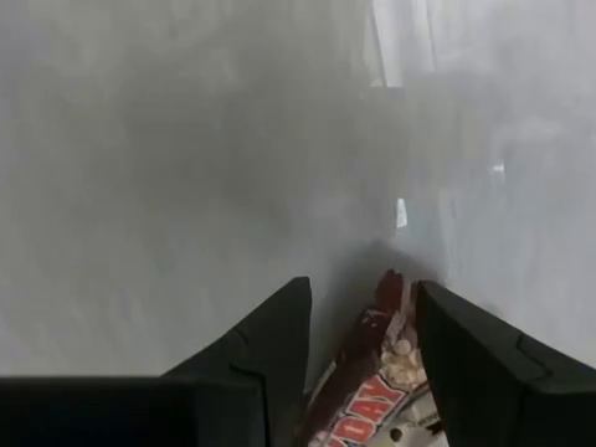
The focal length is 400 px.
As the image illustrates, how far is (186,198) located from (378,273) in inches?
2.46

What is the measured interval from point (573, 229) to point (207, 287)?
0.118m

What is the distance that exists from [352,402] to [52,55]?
123mm

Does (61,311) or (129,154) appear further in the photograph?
(61,311)

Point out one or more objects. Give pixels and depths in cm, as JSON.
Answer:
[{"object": "brown bar", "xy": [363, 388], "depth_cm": 12.0}]

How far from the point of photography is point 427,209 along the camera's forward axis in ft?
0.388

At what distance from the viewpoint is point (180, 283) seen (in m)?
0.129

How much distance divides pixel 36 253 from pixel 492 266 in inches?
5.52

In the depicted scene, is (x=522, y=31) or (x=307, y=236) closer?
(x=522, y=31)

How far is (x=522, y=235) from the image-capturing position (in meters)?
0.123

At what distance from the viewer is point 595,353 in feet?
0.480

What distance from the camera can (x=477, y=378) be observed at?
0.070 m

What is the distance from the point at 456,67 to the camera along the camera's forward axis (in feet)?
0.330

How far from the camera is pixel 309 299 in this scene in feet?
0.306

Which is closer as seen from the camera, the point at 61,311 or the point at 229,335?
the point at 229,335

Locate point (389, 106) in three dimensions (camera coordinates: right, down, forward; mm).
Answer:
(24, -31, 105)

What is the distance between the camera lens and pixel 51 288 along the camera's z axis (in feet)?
0.423

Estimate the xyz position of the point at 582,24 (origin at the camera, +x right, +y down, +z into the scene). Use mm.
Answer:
(72, -50, 96)
